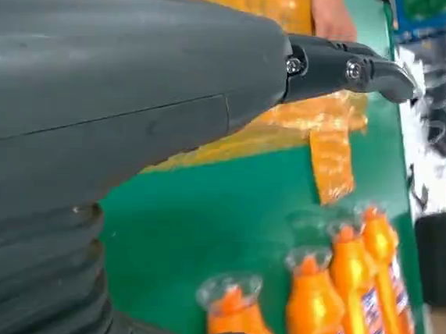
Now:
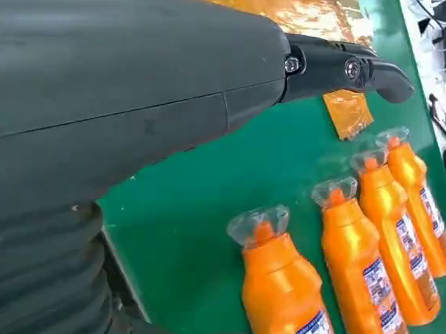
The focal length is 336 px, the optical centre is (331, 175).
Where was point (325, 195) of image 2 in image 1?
[298, 263]
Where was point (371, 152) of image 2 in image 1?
[348, 223]
